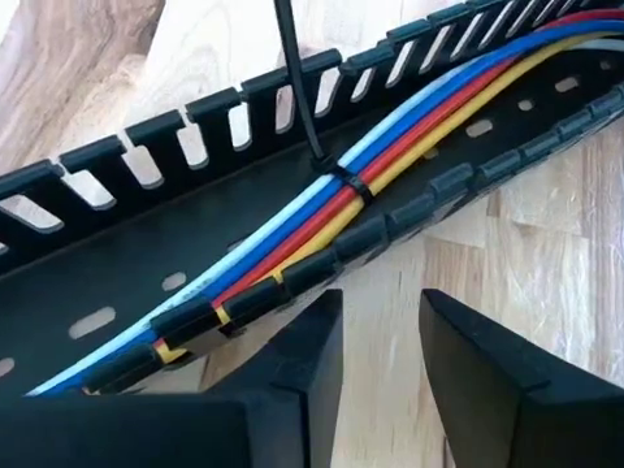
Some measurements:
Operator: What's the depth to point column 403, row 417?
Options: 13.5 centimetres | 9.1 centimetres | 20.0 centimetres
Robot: 13.5 centimetres
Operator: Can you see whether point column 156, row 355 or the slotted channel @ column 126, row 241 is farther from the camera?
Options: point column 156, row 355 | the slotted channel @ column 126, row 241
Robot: the slotted channel @ column 126, row 241
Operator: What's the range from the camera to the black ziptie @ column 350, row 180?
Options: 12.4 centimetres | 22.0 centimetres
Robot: 12.4 centimetres
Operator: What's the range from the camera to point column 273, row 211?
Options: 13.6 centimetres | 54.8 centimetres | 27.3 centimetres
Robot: 13.6 centimetres
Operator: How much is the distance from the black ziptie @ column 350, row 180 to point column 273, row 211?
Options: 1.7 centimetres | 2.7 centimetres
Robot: 2.7 centimetres
